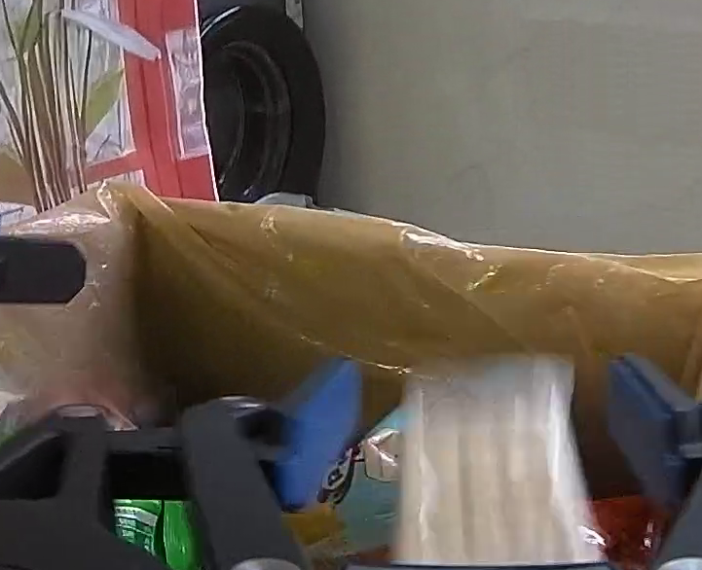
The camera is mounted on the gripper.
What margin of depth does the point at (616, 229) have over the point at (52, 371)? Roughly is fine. Roughly 3 feet
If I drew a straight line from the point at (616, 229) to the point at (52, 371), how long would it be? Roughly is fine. Roughly 4 feet
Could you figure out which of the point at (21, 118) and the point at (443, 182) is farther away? The point at (443, 182)
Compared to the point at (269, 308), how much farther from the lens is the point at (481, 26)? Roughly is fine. Roughly 3 feet
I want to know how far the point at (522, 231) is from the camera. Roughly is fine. Roughly 5 feet
